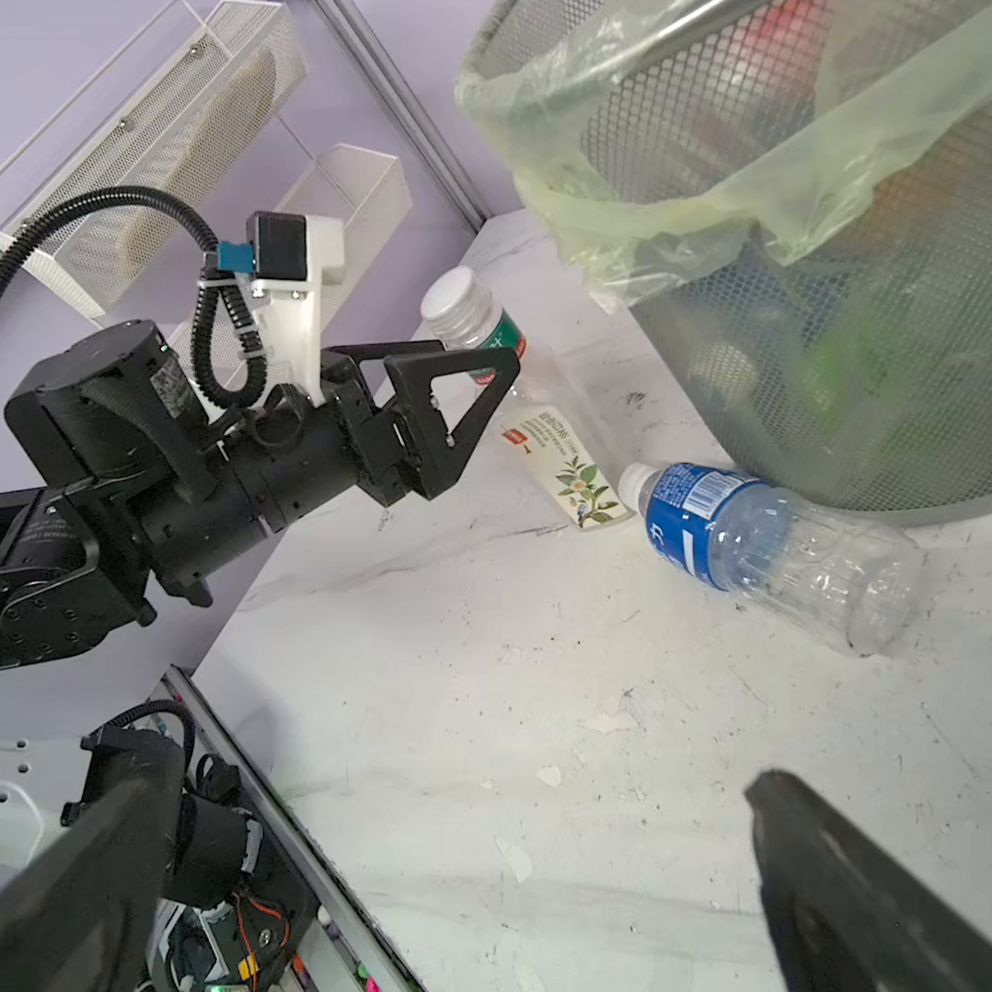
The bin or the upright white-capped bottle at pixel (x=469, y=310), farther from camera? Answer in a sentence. In terms of distance to the camera, between the bin and the upright white-capped bottle at pixel (x=469, y=310) the larger belongs to the upright white-capped bottle.
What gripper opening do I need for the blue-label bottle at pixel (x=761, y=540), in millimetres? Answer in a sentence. The true width of the blue-label bottle at pixel (x=761, y=540) is 58 mm.
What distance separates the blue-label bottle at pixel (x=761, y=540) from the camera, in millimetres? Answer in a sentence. The blue-label bottle at pixel (x=761, y=540) lies at roughly 316 mm from the camera.
